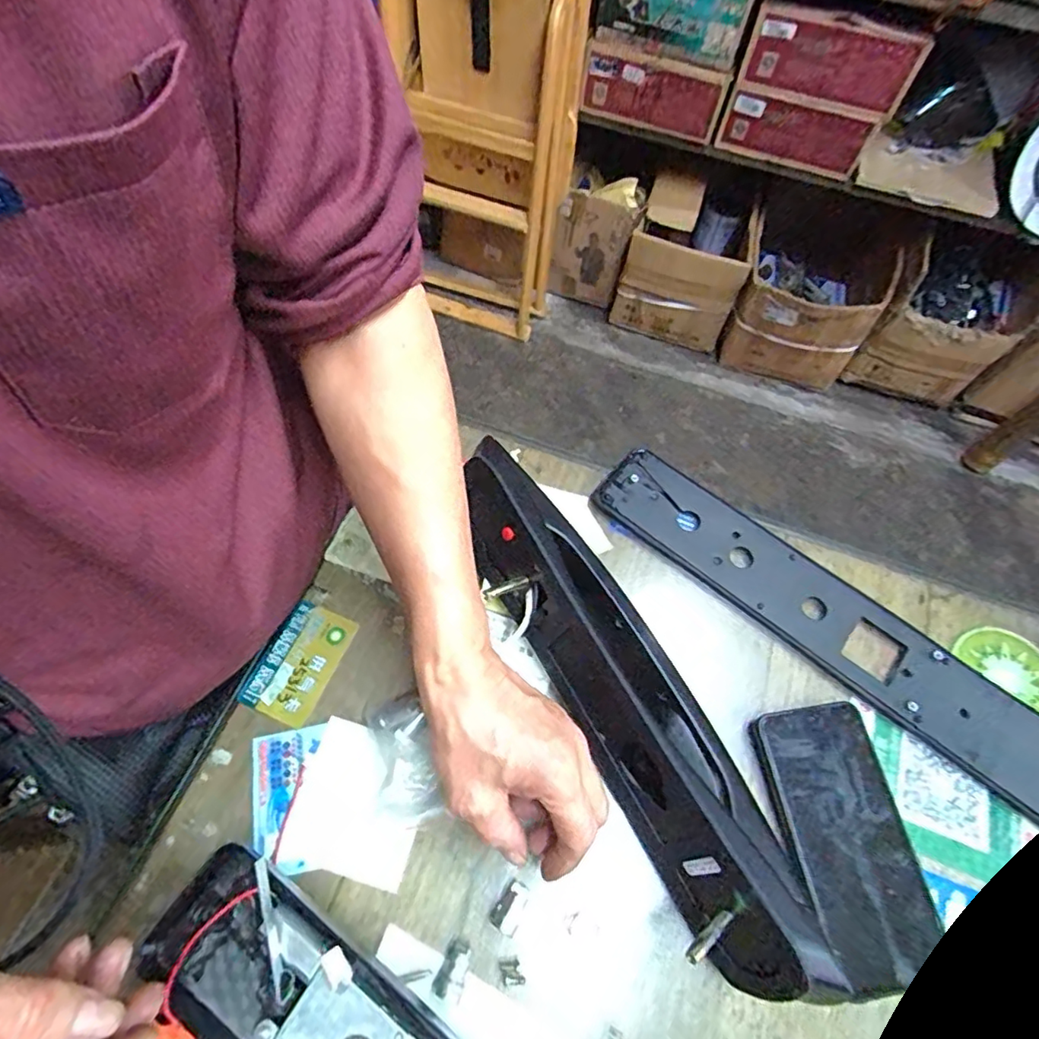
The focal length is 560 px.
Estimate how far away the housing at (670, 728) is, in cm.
38.6
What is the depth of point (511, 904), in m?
0.344
